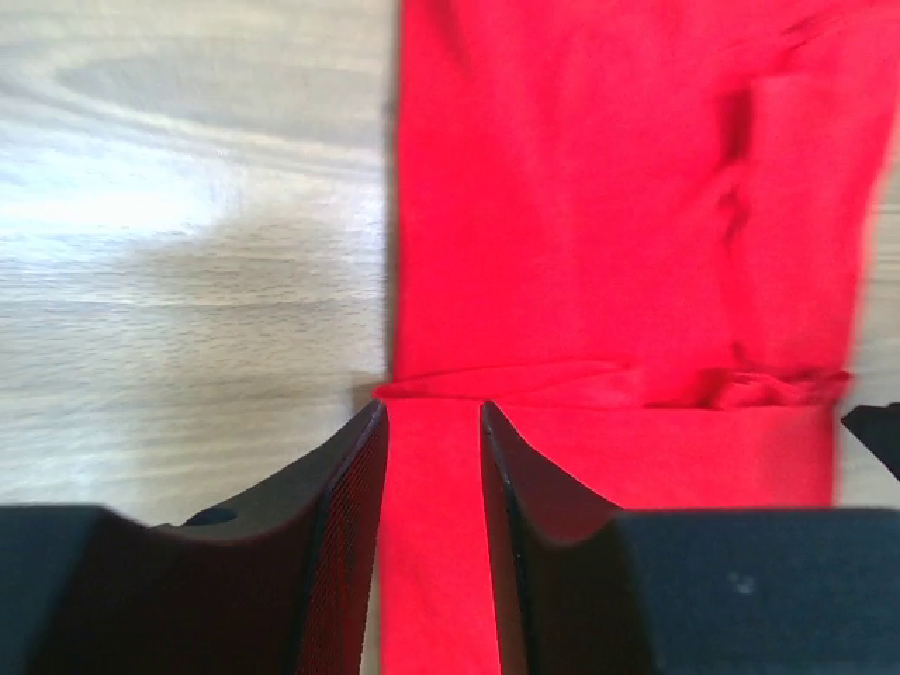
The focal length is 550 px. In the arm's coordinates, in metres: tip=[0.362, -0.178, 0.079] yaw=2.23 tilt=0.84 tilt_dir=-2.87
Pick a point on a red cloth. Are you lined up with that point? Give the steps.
Red cloth: pixel (639, 176)
Spot straight below the gripper: (371, 376)
Gap right in the picture ≈ 0.119 m
Gap up in the picture ≈ 0.081 m
Picture right, in the arm's axes = (cos(yaw), sin(yaw)) = (cos(2.23), sin(2.23)) = (-0.612, 0.790)
Picture up, in the arm's axes = (-sin(yaw), cos(yaw)) = (-0.790, -0.612)
Move = gap right × picture right + gap up × picture up = 0.119 × (-0.612, 0.790) + 0.081 × (-0.790, -0.612) = (-0.137, 0.044) m
Goal = tip + move = (0.362, -0.178) + (-0.137, 0.044) = (0.225, -0.134) m
Length of the move = √((-0.137)² + 0.044²) = 0.144 m
Lined up (within 0.02 m)? 0.144 ≥ 0.02, so no
